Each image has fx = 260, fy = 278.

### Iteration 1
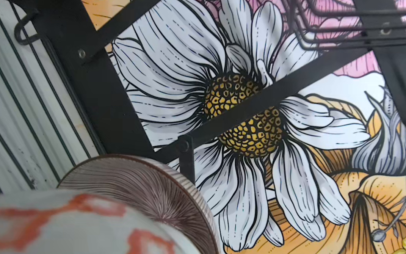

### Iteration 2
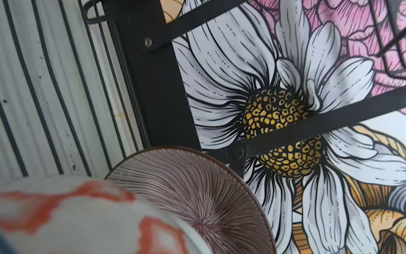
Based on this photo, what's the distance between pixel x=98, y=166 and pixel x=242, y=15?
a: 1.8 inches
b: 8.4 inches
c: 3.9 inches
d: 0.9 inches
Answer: b
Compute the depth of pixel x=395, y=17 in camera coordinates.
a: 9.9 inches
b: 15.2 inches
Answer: a
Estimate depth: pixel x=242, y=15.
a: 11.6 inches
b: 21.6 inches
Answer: a
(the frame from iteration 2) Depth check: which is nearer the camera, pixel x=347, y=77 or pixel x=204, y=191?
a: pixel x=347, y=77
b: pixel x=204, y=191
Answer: b
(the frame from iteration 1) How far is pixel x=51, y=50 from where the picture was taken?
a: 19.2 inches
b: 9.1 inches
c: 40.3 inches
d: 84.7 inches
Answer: b
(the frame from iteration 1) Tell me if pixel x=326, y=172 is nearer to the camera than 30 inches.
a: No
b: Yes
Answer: b
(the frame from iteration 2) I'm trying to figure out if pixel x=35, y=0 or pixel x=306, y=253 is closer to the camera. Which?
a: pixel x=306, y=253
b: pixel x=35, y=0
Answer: b
